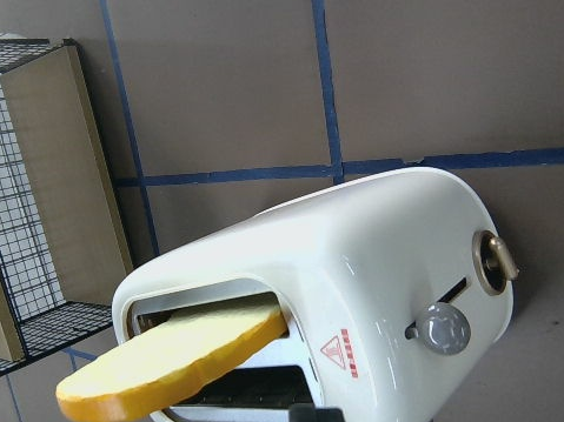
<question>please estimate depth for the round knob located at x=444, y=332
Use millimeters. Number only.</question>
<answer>243</answer>
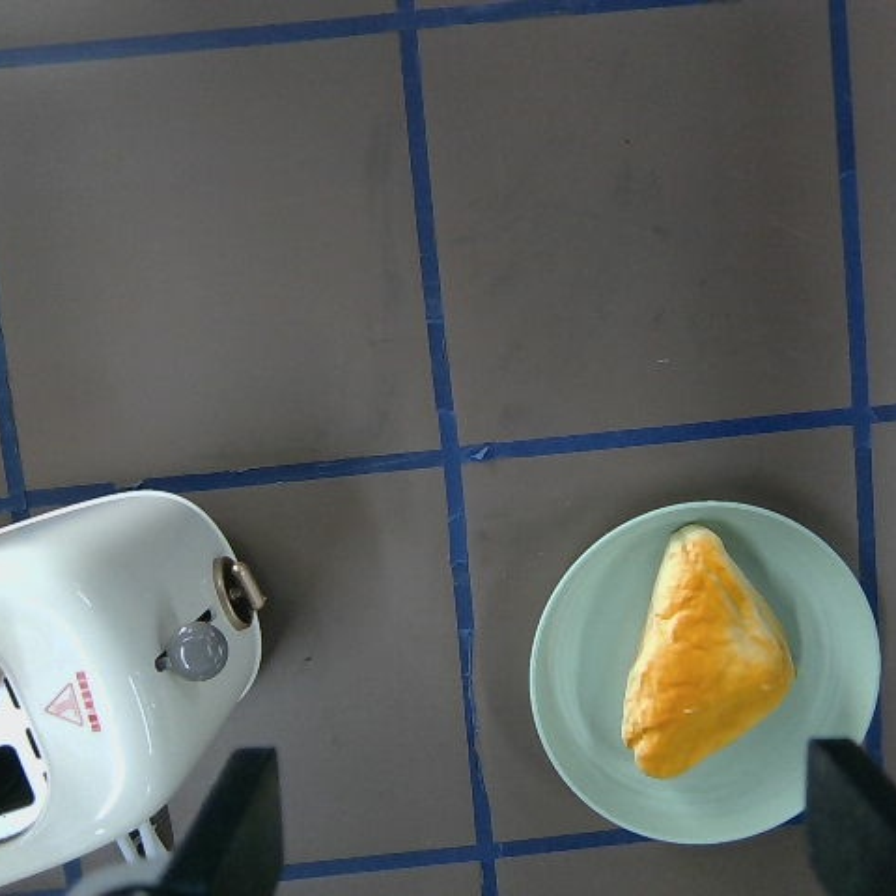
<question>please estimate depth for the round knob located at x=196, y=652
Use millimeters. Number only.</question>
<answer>352</answer>
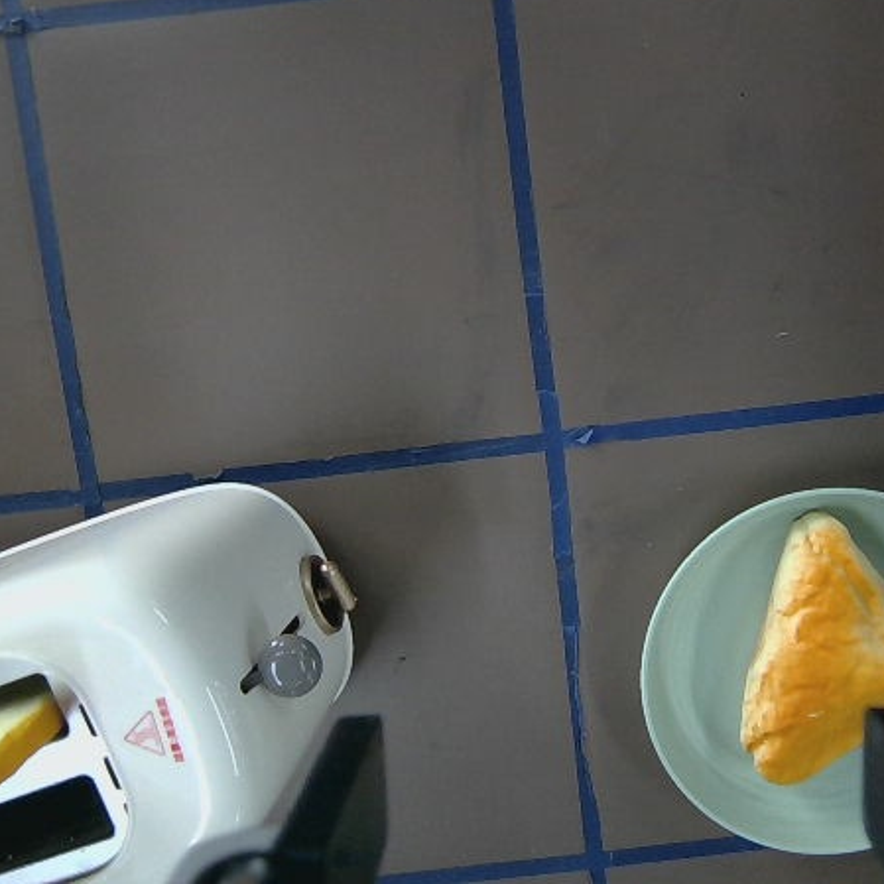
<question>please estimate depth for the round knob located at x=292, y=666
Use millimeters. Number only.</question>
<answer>347</answer>
